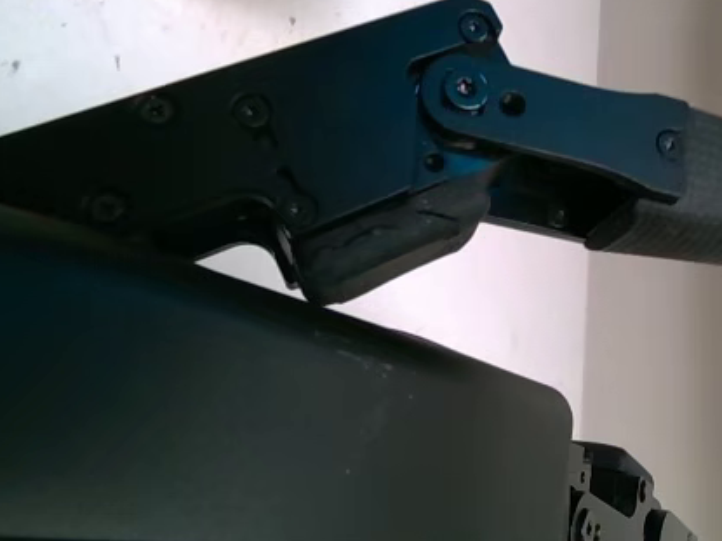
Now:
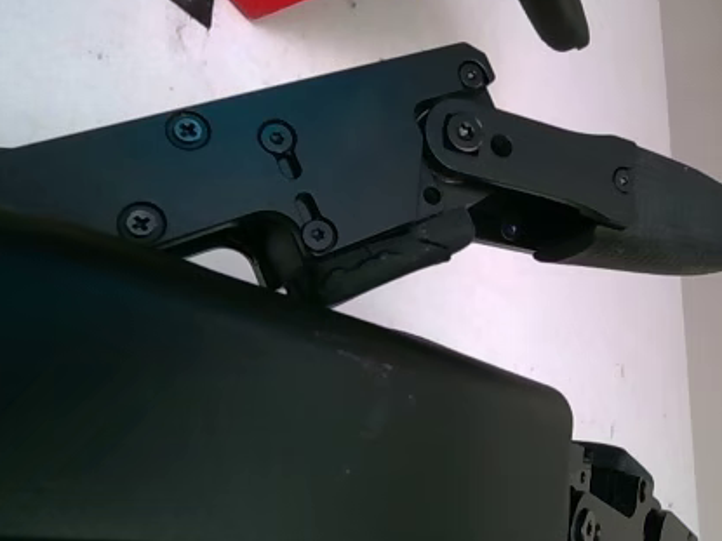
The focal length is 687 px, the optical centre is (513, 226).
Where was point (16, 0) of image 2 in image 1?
out of view
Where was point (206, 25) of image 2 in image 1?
out of view
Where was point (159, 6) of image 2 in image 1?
out of view
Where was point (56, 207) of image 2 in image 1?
on the gripper
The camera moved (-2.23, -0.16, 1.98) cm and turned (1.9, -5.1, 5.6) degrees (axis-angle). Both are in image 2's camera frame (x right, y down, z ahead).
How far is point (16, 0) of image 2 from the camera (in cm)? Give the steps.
Same point in image 1: out of view, so can't triangulate
Depth ≈ 15.7 cm
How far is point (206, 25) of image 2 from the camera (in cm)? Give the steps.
Same point in image 1: out of view, so can't triangulate
Depth ≈ 20.7 cm
